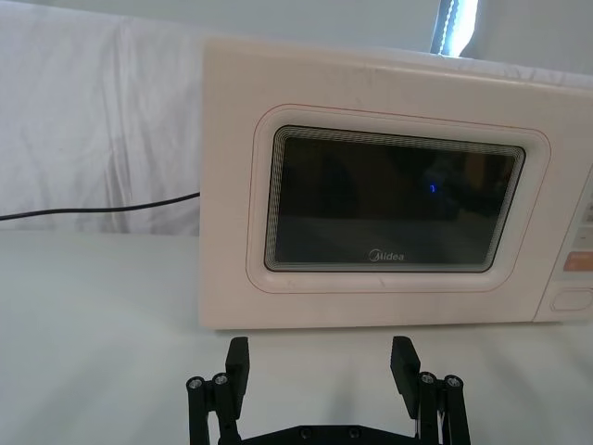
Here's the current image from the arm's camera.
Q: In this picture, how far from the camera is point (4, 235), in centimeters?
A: 52.4 cm
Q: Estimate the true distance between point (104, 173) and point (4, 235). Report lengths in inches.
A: 6.3 in
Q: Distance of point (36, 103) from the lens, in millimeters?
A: 533 mm
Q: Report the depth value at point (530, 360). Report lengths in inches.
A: 13.9 in
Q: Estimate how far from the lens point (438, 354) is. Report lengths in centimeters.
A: 34.9 cm
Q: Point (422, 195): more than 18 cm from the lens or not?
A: yes
